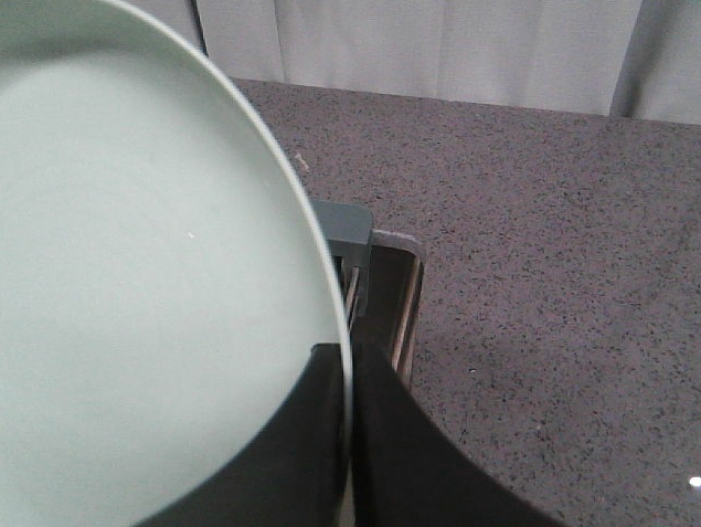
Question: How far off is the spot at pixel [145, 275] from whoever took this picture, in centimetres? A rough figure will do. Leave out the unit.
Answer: 15

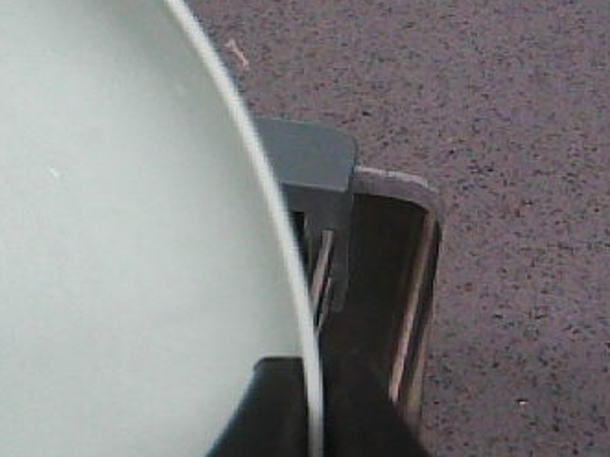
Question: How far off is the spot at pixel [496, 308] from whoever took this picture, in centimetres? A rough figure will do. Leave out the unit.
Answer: 34

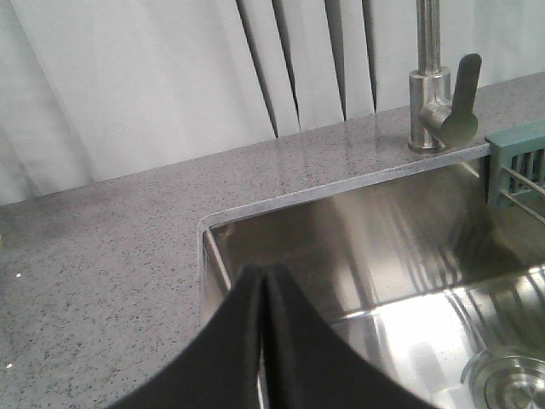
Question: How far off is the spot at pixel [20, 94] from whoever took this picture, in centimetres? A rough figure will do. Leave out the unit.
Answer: 57

